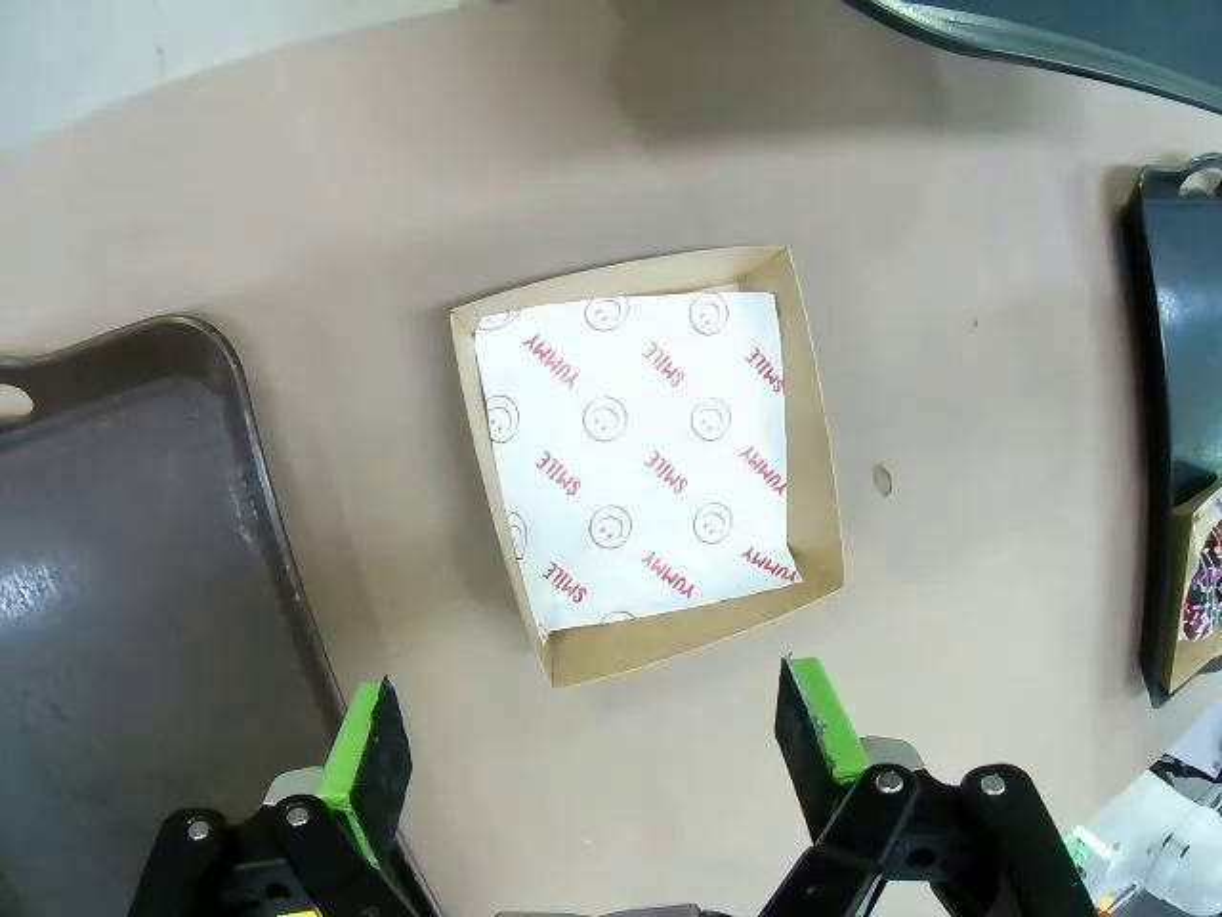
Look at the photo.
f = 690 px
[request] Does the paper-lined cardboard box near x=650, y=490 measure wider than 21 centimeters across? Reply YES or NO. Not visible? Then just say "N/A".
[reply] NO
